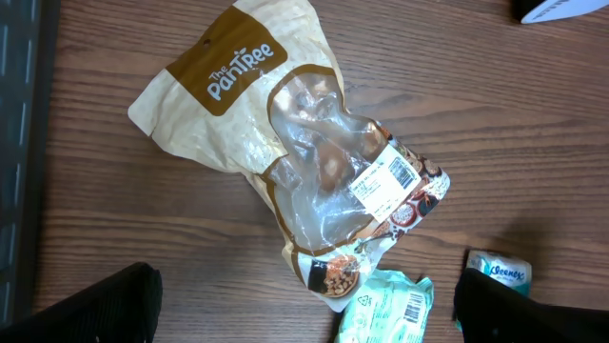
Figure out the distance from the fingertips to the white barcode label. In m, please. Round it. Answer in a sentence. The gap from the gripper tips to the white barcode label is around 0.15 m.
